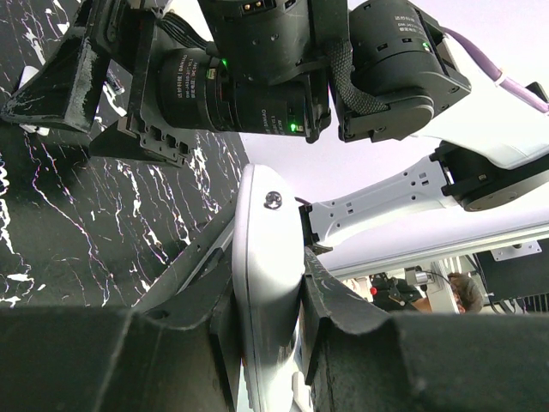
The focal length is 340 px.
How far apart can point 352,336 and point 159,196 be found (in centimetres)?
38.3

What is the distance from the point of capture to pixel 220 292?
0.291 feet

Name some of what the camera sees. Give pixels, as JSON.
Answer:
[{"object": "remote control", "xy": [28, 76]}]

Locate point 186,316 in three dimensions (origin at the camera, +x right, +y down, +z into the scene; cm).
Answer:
(-1.9, 2.3, 7.1)

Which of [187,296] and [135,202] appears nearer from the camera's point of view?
[187,296]

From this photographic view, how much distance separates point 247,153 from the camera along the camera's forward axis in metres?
0.831

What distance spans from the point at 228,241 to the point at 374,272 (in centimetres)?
48.1

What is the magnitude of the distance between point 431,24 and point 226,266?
21.8cm

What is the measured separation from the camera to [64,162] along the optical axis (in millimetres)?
276

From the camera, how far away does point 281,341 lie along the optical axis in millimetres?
100

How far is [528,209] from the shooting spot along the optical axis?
0.770 metres

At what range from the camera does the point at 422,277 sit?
1.076 m

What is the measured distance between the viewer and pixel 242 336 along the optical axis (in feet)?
0.317

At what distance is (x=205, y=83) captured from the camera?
218 mm

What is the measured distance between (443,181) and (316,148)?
1.420ft

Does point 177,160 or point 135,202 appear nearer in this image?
point 177,160

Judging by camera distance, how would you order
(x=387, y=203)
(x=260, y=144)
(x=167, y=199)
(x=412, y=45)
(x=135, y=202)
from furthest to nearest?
(x=260, y=144)
(x=387, y=203)
(x=167, y=199)
(x=135, y=202)
(x=412, y=45)

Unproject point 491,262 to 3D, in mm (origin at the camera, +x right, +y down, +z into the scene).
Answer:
(596, 147, 916)
